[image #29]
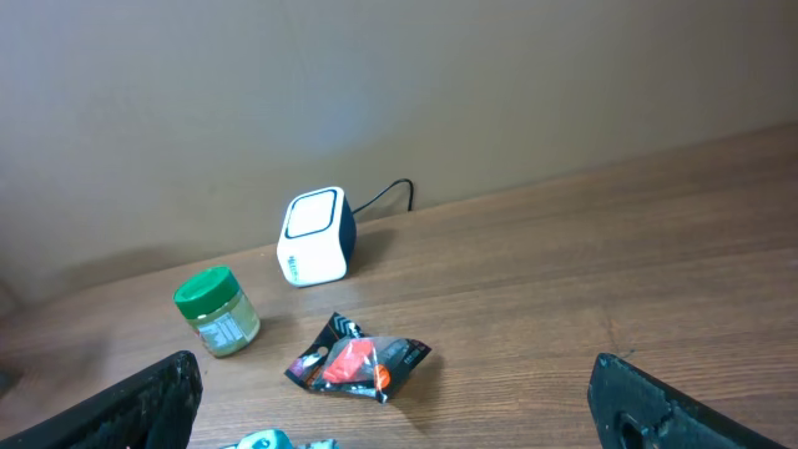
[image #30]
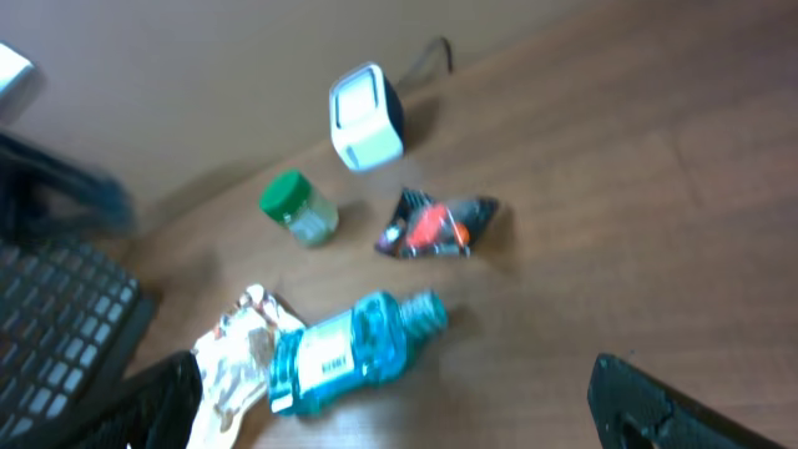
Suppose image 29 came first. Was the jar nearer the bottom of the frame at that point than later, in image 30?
Yes
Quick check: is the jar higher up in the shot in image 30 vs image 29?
Yes
